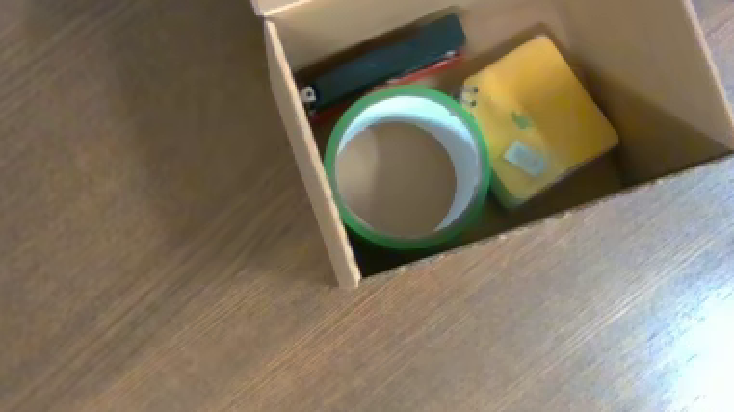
The green tape roll @ (415, 106) and the yellow notepad @ (548, 129) sit about 8.1 cm from each other.
For the yellow notepad, the width is 6.7 cm.
From the viewpoint of this photo, the yellow notepad is 36.2 cm away.
